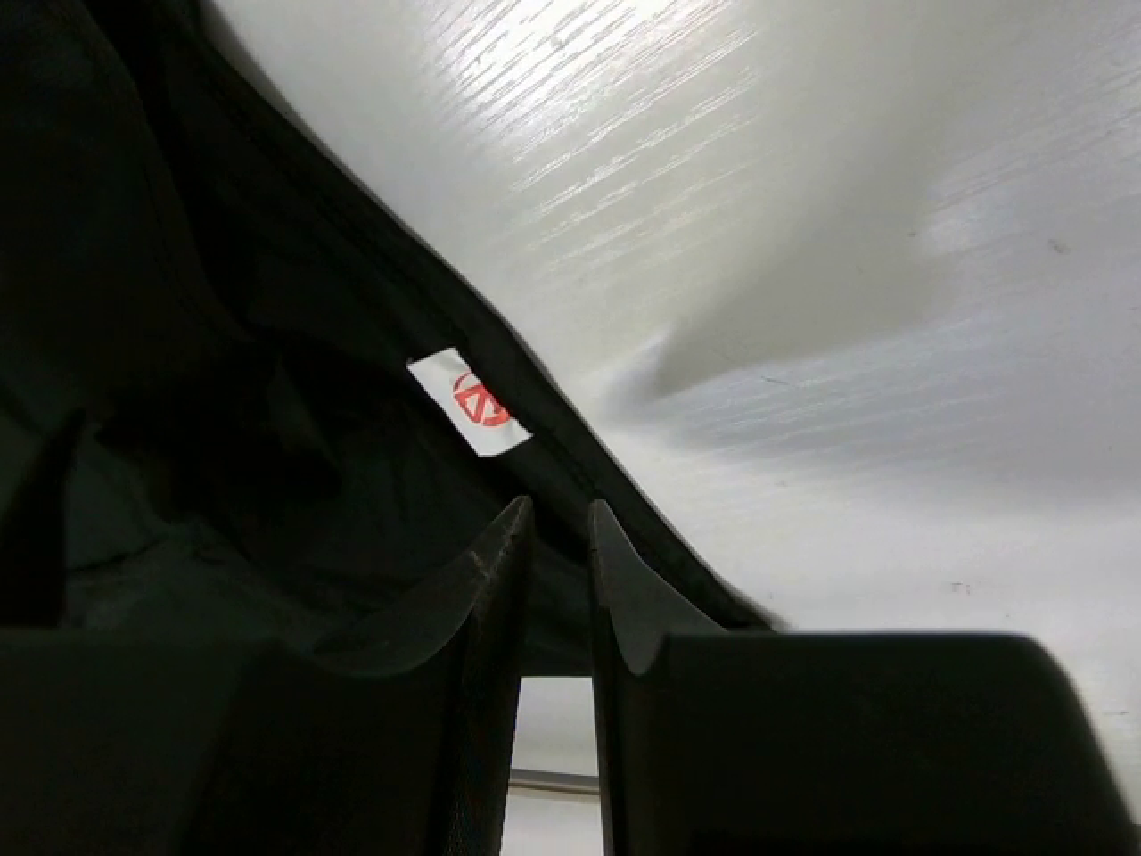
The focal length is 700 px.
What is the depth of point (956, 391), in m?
0.13
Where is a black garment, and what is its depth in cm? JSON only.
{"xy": [207, 289], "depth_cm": 18.0}
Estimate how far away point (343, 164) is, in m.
0.14
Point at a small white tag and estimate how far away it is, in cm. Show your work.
Pixel: (482, 419)
Edge pixels: (428, 357), (507, 448)
Apparent span = √((507 − 428)² + (448 − 357)²) = 121 px
True span ≈ 3.1 cm
Distance = focal length × true span / apparent span = 700 × 3.1 / 121 = 17.9 cm
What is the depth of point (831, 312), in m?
0.13
